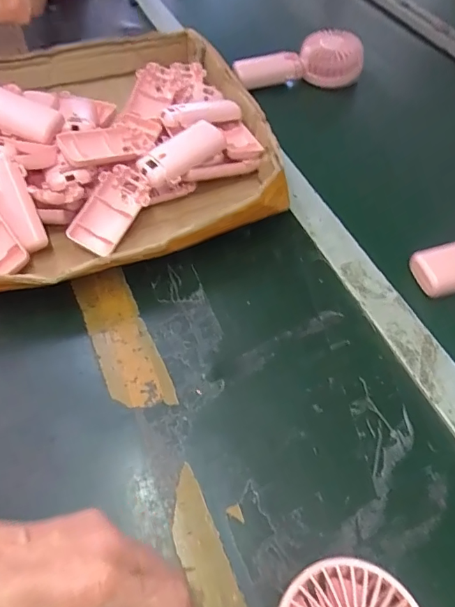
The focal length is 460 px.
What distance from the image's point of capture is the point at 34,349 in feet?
1.35

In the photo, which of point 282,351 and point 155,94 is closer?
point 282,351

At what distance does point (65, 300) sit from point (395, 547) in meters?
0.34

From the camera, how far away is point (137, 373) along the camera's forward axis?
39.1cm

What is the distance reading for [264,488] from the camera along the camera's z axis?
0.34m

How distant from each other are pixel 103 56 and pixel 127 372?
490mm

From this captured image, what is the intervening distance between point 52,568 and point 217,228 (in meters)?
0.31

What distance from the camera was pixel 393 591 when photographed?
0.27 meters

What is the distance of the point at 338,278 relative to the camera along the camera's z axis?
454 mm

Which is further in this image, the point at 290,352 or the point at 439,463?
the point at 290,352

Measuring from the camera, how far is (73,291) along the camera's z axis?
0.44 m

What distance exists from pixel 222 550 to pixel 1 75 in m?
0.64

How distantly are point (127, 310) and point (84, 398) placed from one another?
9.1 cm

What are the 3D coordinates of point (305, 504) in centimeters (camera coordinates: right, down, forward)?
(5.6, 14.5, 33.3)

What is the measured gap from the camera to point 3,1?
0.58m

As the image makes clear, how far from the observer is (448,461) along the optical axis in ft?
1.16

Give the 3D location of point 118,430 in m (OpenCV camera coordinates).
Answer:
(-0.087, 0.101, 0.366)

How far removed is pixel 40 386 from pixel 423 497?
31.4 centimetres

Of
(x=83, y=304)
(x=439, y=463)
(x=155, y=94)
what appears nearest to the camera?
(x=439, y=463)

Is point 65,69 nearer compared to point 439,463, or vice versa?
point 439,463

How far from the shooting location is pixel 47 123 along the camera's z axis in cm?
49.3

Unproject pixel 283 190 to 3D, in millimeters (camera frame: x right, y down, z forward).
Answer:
(57, -114, 469)

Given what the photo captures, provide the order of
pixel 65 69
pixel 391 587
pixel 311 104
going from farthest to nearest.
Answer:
pixel 311 104
pixel 65 69
pixel 391 587
